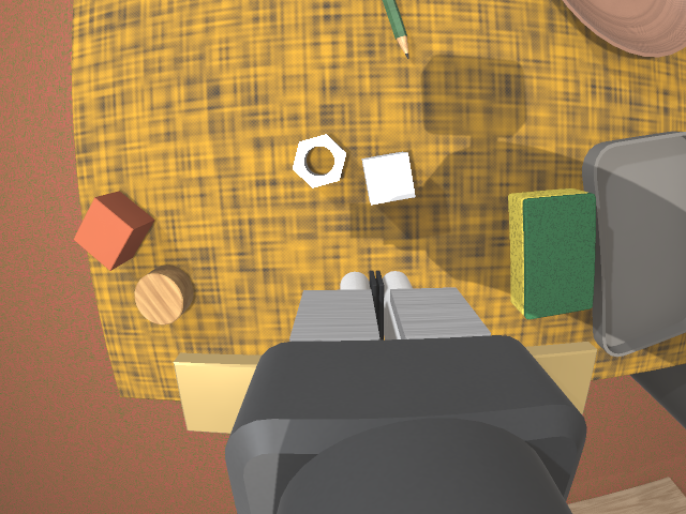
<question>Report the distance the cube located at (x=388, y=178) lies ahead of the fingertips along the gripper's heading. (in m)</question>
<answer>0.121 metres from the fingertips.</answer>
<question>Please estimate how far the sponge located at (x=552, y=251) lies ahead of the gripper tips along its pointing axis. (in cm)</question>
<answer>About 11.5 centimetres.</answer>
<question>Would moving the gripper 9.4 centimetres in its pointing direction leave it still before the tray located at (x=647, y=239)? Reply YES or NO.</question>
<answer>YES</answer>
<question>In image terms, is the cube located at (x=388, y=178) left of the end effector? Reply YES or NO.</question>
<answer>NO</answer>
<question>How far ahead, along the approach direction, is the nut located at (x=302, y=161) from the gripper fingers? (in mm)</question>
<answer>133 millimetres or so.</answer>
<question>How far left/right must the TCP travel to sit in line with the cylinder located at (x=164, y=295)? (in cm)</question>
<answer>About 14.3 centimetres left.</answer>
